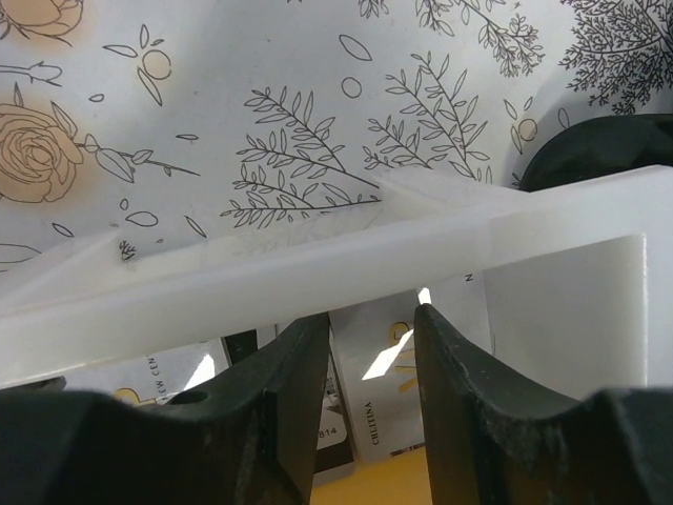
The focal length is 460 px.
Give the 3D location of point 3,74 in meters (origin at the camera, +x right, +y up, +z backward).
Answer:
(-0.087, 0.047, -0.127)

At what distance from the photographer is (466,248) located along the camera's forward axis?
0.07 meters

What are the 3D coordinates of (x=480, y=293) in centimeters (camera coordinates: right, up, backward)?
(5.0, -1.4, -15.3)

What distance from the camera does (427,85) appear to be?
14.2 centimetres

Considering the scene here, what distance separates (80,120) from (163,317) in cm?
9.1

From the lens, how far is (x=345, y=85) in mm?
139

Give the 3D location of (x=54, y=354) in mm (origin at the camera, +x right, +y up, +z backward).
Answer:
(-40, -14, -67)

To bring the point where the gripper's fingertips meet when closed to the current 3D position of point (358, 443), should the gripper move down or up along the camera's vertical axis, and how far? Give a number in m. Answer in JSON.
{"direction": "down", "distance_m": 0.049}

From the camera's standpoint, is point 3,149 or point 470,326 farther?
point 470,326

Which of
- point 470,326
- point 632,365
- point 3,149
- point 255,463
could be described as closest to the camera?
point 255,463

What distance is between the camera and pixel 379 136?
144mm

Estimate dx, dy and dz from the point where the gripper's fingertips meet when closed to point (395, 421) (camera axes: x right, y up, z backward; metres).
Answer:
(0.010, -0.042, -0.015)

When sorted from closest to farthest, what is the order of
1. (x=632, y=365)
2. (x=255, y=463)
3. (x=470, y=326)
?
(x=255, y=463) < (x=632, y=365) < (x=470, y=326)

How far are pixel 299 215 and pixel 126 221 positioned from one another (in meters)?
0.05

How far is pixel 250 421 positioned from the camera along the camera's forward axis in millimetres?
62

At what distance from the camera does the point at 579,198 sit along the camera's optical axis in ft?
0.24

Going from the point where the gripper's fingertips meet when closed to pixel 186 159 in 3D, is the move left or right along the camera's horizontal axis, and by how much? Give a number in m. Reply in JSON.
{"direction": "left", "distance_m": 0.055}

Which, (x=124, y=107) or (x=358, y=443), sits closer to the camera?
(x=124, y=107)

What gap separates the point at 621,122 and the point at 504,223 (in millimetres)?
86

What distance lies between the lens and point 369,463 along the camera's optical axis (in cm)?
16.6

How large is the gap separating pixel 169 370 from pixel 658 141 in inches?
6.33

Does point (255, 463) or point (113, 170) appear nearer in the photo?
point (255, 463)

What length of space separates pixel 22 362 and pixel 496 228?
0.07m

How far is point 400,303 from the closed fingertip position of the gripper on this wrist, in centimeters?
1.1

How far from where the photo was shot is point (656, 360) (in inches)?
3.28

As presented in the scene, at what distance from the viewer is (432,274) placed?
0.236 feet

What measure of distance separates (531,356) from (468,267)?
6.5cm
